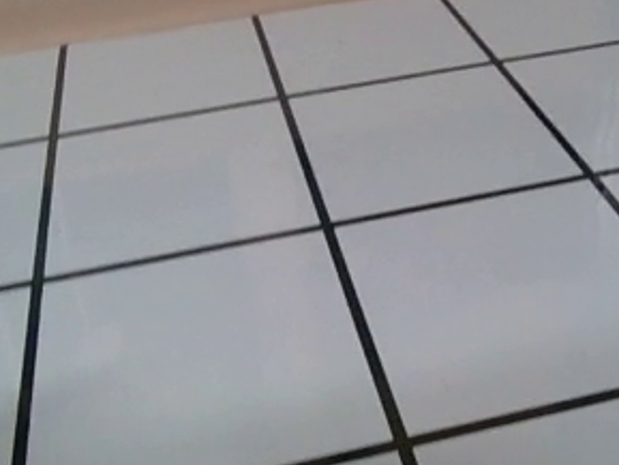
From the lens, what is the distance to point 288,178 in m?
0.328

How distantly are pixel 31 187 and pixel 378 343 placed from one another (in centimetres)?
16.6

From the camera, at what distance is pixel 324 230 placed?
30.0 centimetres

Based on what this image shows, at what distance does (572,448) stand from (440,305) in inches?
2.57

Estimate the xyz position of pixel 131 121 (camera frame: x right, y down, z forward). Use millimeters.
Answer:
(-77, -49, 378)

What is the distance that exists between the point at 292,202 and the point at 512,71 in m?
0.136

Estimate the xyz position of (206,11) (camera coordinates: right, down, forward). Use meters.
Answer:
(-0.057, -0.124, 0.482)

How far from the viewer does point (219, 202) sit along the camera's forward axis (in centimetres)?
32.0

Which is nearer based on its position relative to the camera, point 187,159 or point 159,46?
point 187,159

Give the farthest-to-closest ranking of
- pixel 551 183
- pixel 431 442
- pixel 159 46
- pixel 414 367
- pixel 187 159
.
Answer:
pixel 159 46 → pixel 187 159 → pixel 551 183 → pixel 414 367 → pixel 431 442

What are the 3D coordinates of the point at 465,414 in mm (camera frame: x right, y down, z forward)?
(42, 49, 226)

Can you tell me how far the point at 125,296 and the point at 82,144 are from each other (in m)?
0.107

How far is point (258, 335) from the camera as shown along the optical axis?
0.260m

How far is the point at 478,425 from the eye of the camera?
223 millimetres

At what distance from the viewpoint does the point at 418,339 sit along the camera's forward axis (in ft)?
0.826

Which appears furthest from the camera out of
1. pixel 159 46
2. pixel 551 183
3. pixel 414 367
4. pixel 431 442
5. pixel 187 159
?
pixel 159 46

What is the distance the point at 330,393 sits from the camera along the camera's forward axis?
238 mm

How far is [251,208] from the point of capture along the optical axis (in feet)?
1.032

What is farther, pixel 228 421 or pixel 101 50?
pixel 101 50

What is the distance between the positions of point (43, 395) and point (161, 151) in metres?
0.134

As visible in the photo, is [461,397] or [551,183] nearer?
[461,397]

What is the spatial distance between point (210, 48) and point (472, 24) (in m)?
0.133

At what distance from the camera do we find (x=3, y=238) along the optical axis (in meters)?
0.314
